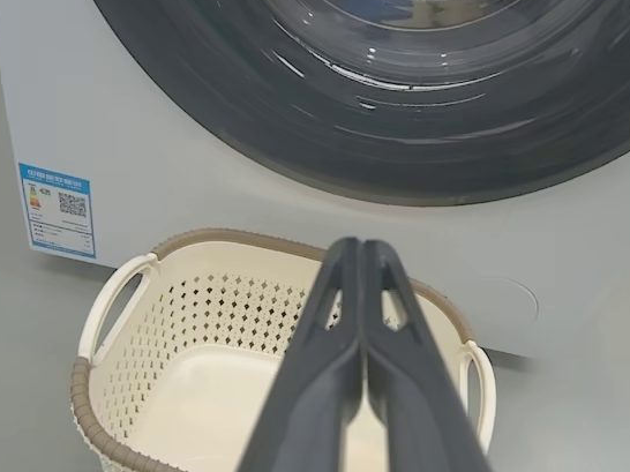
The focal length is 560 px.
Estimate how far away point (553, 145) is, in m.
0.408
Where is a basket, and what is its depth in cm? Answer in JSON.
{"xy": [170, 384], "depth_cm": 51.1}
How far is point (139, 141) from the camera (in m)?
0.455
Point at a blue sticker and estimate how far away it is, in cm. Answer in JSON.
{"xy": [57, 194], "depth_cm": 48.5}
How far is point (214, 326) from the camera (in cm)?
52.7
